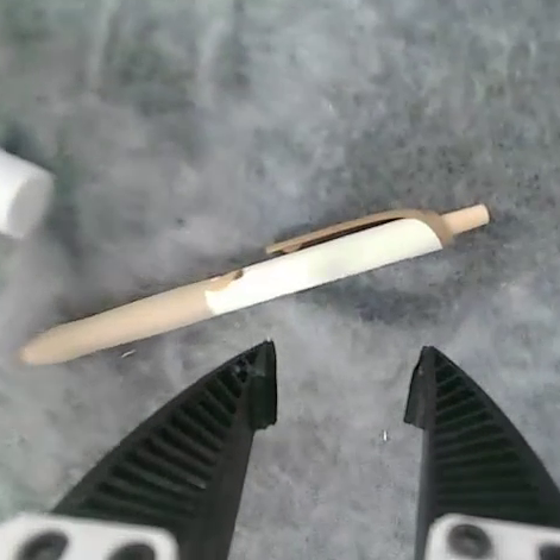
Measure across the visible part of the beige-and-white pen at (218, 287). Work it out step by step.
Actual size: about 15.1 cm
Endpoints: (23, 346), (487, 207)
Size in pixels = sqrt((487 - 23)^2 + (346 - 207)^2) = 484 px
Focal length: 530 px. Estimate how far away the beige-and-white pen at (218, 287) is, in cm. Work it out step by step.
Distance = focal length * actual size / size in pixels = 530 * 15.1 / 484 = 16.5 cm
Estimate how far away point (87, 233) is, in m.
0.16
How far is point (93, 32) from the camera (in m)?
0.15
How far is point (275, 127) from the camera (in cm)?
14.7
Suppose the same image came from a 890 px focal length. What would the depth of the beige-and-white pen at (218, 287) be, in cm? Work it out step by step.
Distance = focal length * actual size / size in pixels = 890 * 15.1 / 484 = 27.8 cm
